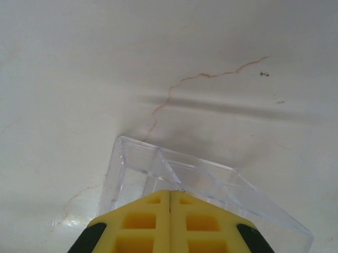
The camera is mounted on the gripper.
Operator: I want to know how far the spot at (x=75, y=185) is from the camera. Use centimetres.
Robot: 16.8 centimeters
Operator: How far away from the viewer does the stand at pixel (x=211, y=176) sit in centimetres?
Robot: 15.7 centimeters
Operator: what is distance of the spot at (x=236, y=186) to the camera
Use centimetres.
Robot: 16.1 centimeters
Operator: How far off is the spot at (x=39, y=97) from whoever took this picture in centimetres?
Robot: 15.8 centimeters
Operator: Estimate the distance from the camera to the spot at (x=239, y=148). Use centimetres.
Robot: 15.7 centimeters
